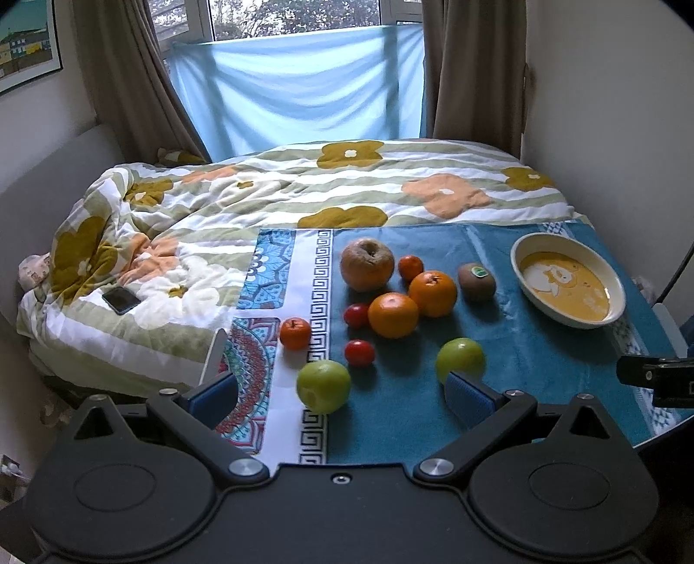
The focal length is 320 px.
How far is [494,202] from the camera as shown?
3.091 feet

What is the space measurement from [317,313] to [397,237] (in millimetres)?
200

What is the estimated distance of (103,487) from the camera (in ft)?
0.14

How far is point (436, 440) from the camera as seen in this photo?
284 millimetres

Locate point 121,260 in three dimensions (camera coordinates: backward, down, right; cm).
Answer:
(-82.3, -12.2, -67.7)

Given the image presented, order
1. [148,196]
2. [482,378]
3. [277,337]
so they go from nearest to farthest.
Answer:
1. [482,378]
2. [277,337]
3. [148,196]

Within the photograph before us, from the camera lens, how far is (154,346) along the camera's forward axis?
63.8 centimetres

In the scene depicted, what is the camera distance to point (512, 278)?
42.8 cm

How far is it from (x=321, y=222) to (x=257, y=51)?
3.650 feet

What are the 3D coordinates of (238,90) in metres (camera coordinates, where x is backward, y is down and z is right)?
(-1.350, -1.084, -0.531)

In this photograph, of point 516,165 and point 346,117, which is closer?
point 516,165

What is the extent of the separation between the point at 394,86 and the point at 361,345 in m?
1.59

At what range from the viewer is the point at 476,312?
39.3cm

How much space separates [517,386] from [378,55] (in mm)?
1634

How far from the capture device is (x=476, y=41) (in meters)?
1.03

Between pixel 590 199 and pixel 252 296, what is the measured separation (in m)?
1.29

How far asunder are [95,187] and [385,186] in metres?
0.98

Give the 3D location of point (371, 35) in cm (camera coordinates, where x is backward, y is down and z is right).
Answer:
(-119.2, -130.5, 14.8)

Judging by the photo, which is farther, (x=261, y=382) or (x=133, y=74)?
(x=133, y=74)

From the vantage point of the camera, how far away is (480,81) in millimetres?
1207

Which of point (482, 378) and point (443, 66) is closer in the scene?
point (482, 378)

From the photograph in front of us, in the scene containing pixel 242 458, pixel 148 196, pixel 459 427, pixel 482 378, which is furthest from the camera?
pixel 148 196

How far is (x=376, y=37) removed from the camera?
1.20 meters
